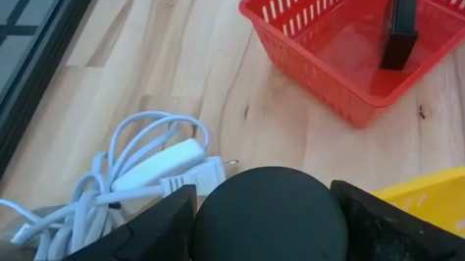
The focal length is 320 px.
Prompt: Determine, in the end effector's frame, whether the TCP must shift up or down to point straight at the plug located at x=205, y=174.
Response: down

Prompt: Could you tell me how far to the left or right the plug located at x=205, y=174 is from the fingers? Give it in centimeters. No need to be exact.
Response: 3 centimeters to the left

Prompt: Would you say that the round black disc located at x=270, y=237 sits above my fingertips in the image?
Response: no

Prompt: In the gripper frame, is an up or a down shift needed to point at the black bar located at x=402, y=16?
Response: up

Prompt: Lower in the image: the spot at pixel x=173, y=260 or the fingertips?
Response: the spot at pixel x=173, y=260

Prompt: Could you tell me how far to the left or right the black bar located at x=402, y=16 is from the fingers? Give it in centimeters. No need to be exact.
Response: 9 centimeters to the right

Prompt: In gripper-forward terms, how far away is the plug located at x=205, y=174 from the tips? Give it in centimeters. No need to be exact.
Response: approximately 7 centimeters

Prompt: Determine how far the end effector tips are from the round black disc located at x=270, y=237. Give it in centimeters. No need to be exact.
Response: approximately 2 centimeters

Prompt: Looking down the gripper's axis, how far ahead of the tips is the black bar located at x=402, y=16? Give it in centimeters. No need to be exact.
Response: approximately 12 centimeters

